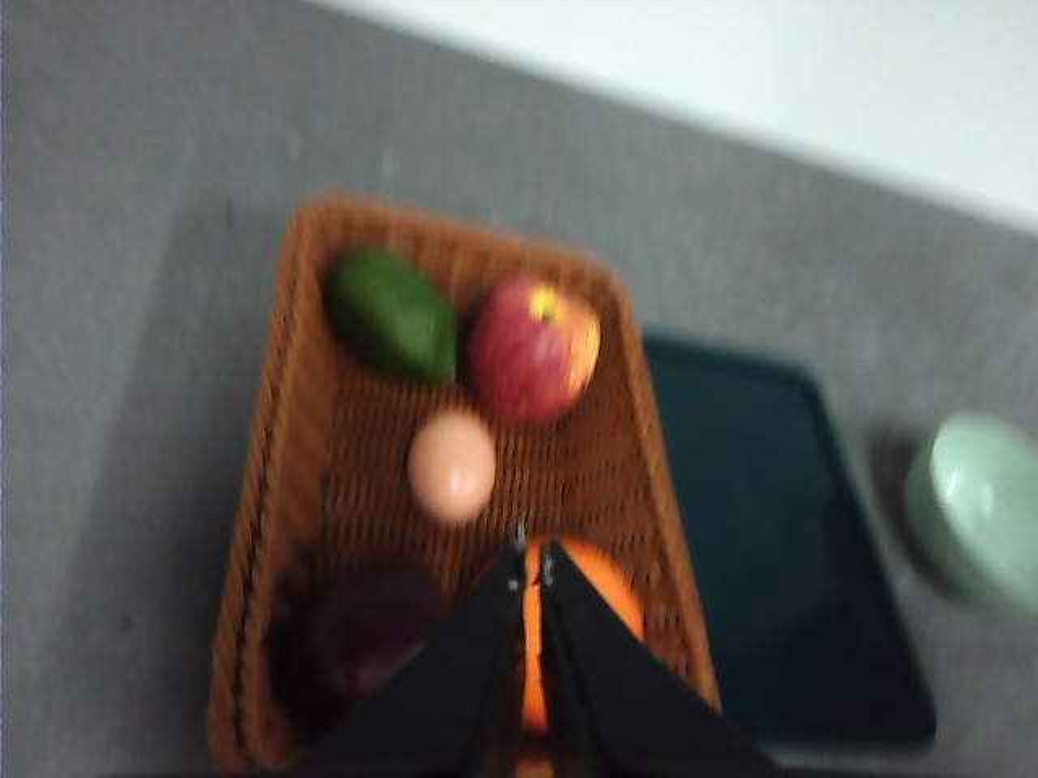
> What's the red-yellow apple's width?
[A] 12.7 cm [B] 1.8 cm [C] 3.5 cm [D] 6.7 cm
[D]
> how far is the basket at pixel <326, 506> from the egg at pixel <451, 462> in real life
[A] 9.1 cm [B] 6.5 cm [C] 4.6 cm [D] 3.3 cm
[B]
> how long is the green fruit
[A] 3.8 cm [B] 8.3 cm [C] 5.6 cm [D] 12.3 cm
[B]
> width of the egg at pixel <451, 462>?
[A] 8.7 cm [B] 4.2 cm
[B]
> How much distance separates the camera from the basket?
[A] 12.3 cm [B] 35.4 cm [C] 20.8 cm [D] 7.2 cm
[B]
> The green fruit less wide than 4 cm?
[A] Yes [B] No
[B]
